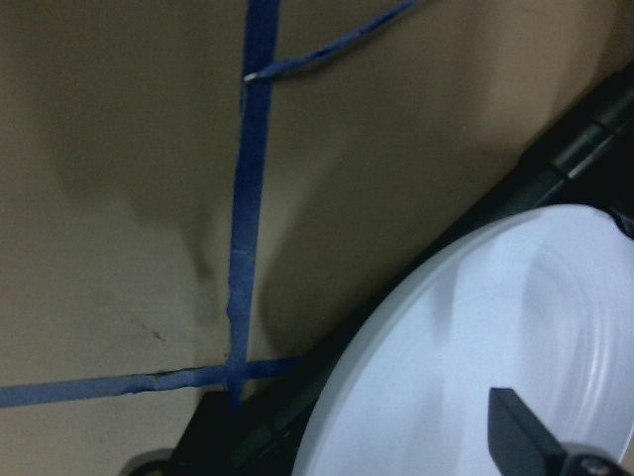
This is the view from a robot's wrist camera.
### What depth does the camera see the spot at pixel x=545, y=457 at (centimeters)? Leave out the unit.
11.0

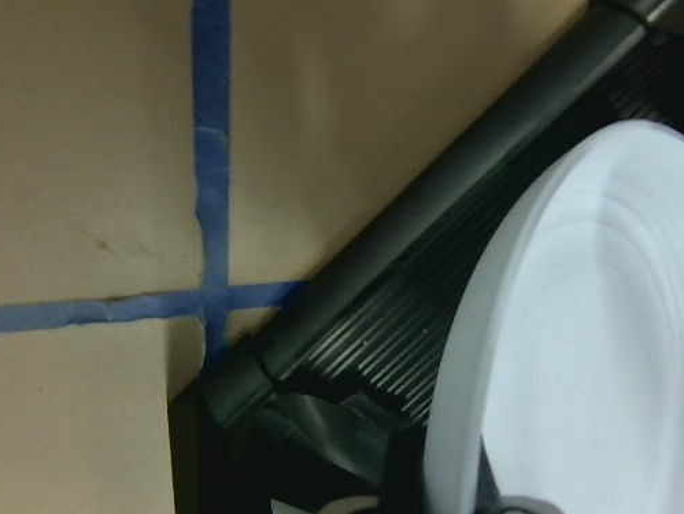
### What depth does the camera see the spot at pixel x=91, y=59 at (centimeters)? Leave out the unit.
16.3

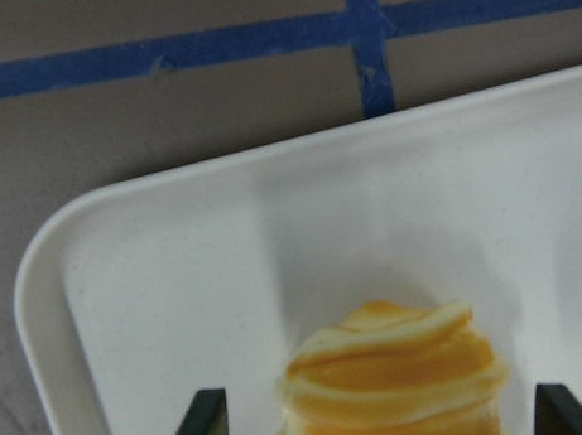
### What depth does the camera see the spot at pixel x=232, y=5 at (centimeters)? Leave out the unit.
16.9

